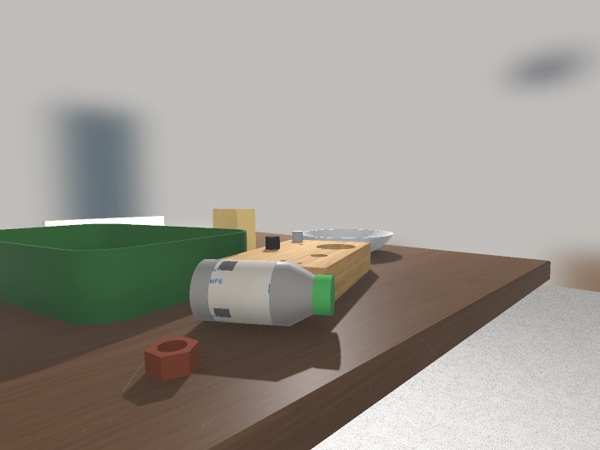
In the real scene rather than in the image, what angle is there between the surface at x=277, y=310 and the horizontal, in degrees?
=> 75
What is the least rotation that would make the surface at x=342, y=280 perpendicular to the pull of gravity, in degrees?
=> 90
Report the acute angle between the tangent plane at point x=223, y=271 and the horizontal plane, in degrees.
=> 39
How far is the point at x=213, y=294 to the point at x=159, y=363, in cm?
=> 7.5
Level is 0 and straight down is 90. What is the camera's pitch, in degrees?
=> 4
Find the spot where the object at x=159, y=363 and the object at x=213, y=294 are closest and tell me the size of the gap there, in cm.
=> 4.4
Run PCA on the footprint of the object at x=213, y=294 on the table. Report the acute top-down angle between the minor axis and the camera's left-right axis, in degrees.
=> 78
